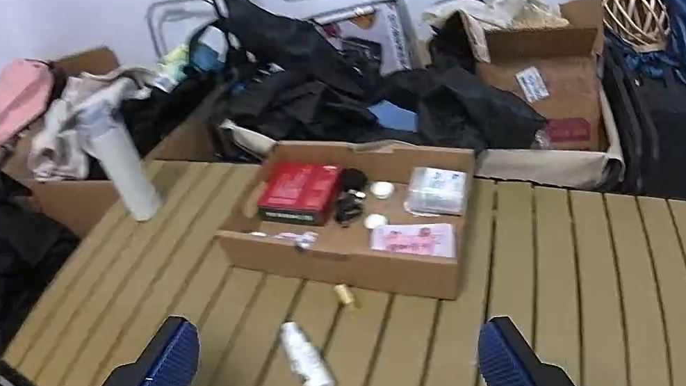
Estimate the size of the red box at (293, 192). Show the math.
Real span ≈ 11.5 cm
Edge pixels: (262, 190), (336, 196)
Apparent span = √((336 − 262)² + (196 − 190)²) = 74 px
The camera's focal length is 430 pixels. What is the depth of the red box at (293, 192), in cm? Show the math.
Depth = focal length × real span ÷ apparent span = 430 × 11.5 ÷ 74 = 66.8 cm
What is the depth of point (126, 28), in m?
1.227
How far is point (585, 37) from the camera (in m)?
0.577
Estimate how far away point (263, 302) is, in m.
0.535
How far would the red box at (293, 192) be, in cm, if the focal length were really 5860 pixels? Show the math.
Depth = focal length × real span ÷ apparent span = 5860 × 11.5 ÷ 74 = 910.7 cm
